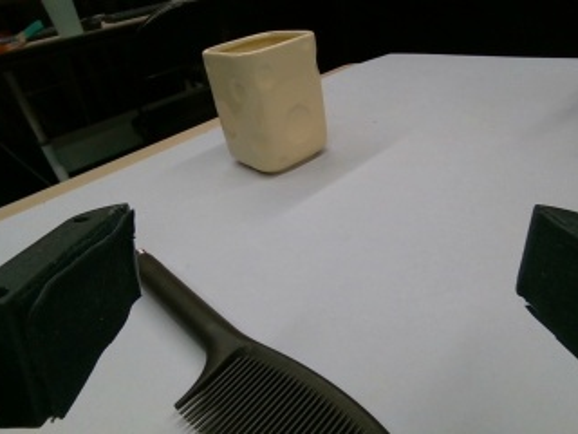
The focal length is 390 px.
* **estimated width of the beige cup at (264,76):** 10 cm
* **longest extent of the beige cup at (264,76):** 14 cm
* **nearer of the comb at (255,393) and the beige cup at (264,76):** the comb
